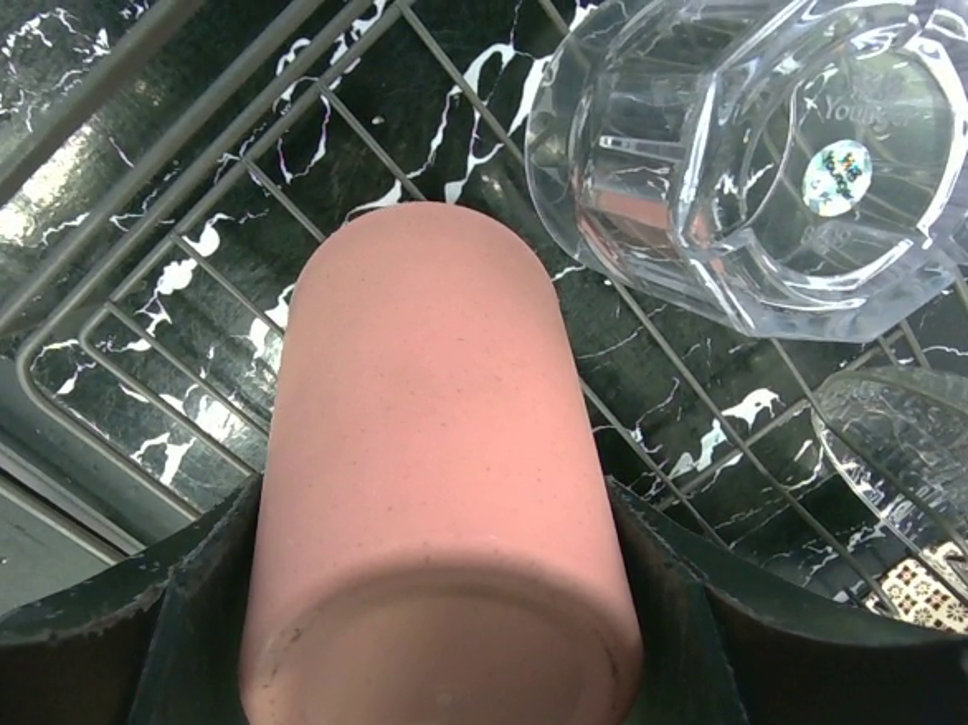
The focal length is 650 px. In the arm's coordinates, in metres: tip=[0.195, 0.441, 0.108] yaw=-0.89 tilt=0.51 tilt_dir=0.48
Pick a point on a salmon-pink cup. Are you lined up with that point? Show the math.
Salmon-pink cup: at (445, 639)
Where the gripper would land: (438, 487)
Error right in the picture ≈ -0.005 m
Error up in the picture ≈ 0.008 m, ignoring height (the point only appears below the landing spot because of the viewpoint)
Picture right, in the arm's axes = (cos(yaw), sin(yaw)) = (cos(-0.89), sin(-0.89)) = (0.629, -0.777)
Picture up, in the arm's axes = (-sin(yaw), cos(yaw)) = (0.777, 0.629)
Move = error right × picture right + error up × picture up = -0.005 × (0.629, -0.777) + 0.008 × (0.777, 0.629) = (0.003, 0.009) m
Goal = tip + move = (0.195, 0.441) + (0.003, 0.009) = (0.198, 0.450) m
Length of the move = √(0.003² + 0.009²) = 0.009 m
Lined up (within 0.02 m)? 0.009 < 0.02, so yes
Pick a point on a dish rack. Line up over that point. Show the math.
Dish rack: at (73, 304)
Where the gripper would land: (438, 487)
Error right in the picture ≈ -0.114 m
Error up in the picture ≈ 0.025 m
Picture right, in the arm's axes = (cos(yaw), sin(yaw)) = (cos(-0.89), sin(-0.89)) = (0.629, -0.777)
Picture up, in the arm's axes = (-sin(yaw), cos(yaw)) = (0.777, 0.629)
Move = error right × picture right + error up × picture up = -0.114 × (0.629, -0.777) + 0.025 × (0.777, 0.629) = (-0.052, 0.104) m
Goal = tip + move = (0.195, 0.441) + (-0.052, 0.104) = (0.143, 0.545) m
Length of the move = √((-0.052)² + 0.104²) = 0.116 m
Already lined up (within 0.02 m)? 0.116 ≥ 0.02, so no
